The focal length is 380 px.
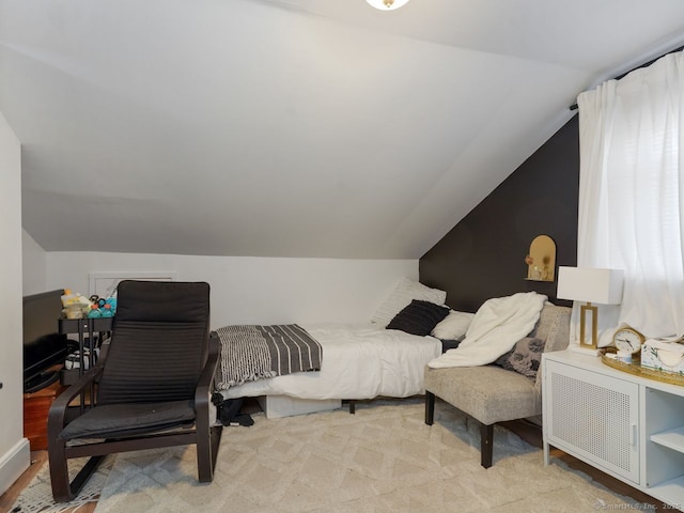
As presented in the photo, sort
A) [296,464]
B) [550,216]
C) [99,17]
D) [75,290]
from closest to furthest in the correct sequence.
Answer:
[99,17] → [296,464] → [550,216] → [75,290]

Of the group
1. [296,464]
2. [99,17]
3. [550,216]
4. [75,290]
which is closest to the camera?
[99,17]

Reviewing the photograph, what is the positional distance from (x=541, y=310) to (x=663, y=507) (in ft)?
4.12

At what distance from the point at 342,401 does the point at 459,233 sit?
7.02ft

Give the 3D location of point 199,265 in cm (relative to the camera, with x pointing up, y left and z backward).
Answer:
(-10, 151, -403)

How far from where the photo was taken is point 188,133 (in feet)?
8.57

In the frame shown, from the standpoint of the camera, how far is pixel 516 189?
339 centimetres

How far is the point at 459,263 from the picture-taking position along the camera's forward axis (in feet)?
13.5

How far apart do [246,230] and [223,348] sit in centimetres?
120

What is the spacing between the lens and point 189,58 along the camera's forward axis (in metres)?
2.16

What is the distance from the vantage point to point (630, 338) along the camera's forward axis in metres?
2.12

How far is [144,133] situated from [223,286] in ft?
6.25

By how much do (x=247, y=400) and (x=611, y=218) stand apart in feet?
10.4

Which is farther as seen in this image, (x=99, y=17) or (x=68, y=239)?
(x=68, y=239)

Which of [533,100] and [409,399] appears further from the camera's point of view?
[409,399]

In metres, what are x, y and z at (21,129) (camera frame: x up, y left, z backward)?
(0.80, 2.02, -2.40)

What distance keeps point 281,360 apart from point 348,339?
2.27 ft

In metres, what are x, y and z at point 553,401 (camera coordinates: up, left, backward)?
(-0.86, -1.26, -2.28)

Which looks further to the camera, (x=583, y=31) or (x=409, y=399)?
(x=409, y=399)

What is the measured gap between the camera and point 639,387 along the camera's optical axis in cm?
185

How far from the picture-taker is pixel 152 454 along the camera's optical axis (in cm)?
245

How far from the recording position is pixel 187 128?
8.47 ft

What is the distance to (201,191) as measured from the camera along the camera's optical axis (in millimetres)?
3150
